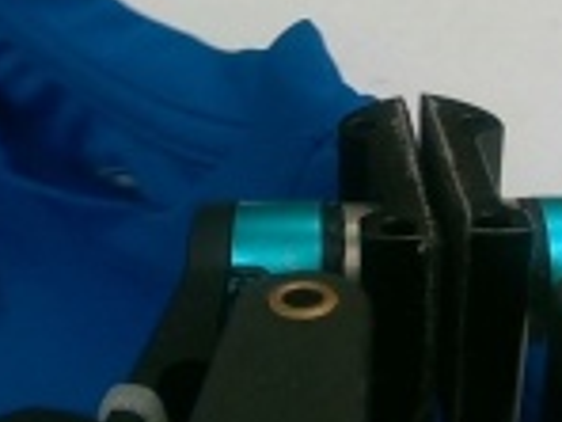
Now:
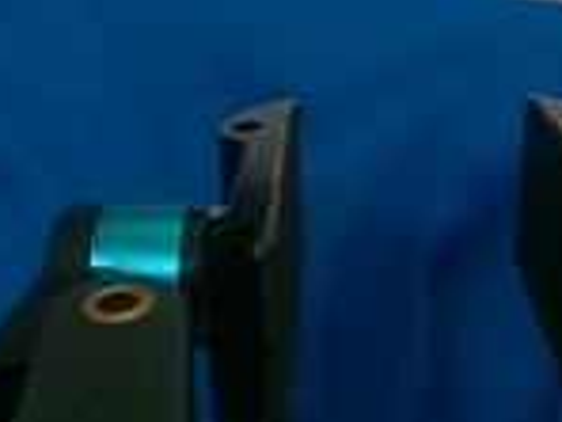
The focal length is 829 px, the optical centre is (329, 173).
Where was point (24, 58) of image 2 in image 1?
hidden
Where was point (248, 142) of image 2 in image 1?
on the gripper
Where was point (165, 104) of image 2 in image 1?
out of view
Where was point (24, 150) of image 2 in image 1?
out of view
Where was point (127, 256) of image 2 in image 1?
on the gripper
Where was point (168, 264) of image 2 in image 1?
on the gripper
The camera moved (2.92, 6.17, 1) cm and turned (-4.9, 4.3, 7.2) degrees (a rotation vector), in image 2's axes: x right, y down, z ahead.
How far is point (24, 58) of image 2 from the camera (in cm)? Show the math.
In image 1: hidden, so can't triangulate
Depth by eye ≈ 18.7 cm
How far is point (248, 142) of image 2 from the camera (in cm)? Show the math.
In image 1: it moves with the camera, so can't triangulate
Depth by eye ≈ 9.4 cm
